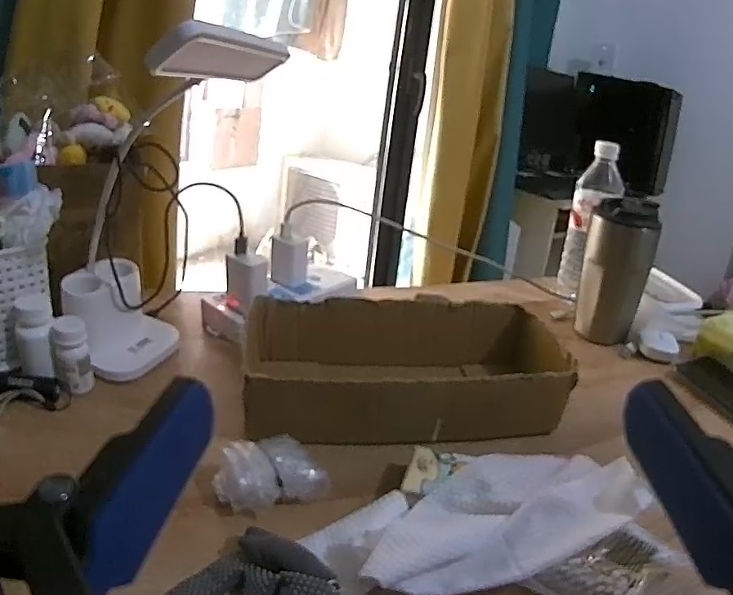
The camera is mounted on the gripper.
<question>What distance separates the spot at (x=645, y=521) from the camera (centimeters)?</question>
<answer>29.7 cm, roughly.</answer>
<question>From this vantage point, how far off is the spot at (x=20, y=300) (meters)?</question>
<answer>Close to 0.348 m.</answer>
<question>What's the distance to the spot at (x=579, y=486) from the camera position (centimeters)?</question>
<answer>Depth: 28.6 cm.</answer>
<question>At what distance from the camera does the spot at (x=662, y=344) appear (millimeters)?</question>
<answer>509 mm from the camera.</answer>
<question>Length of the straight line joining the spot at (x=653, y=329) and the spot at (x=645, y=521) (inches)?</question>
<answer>About 11.8 in apart.</answer>
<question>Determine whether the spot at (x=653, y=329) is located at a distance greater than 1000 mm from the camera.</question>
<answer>No.</answer>
